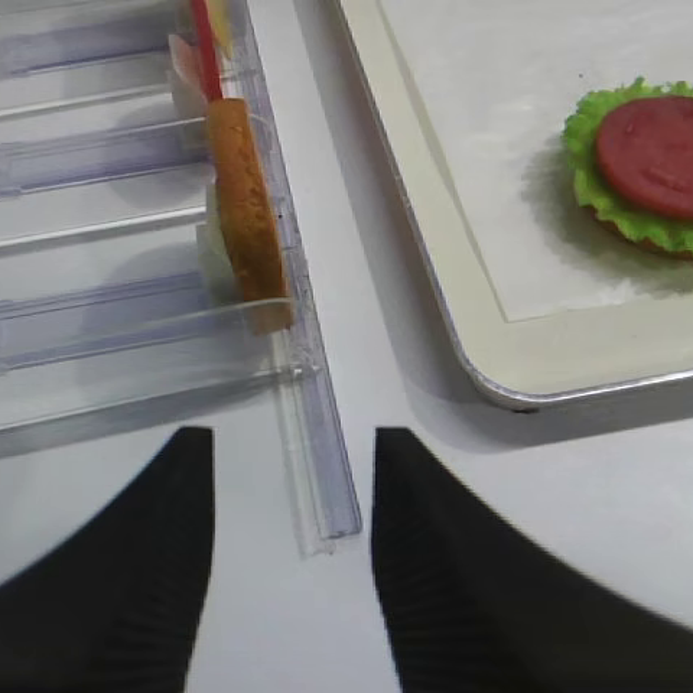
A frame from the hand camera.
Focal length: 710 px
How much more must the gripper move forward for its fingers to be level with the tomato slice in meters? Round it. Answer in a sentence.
The forward offset of the tomato slice from the gripper's fingertips along the gripper's axis is 0.24 meters.
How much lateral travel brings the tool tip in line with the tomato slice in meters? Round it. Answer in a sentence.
For the fingers to line up with the tomato slice, the hand should shift 0.18 meters right.
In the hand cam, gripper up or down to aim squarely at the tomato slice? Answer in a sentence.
In the camera picture, the jaws need to travel toward the tomato slice by going up.
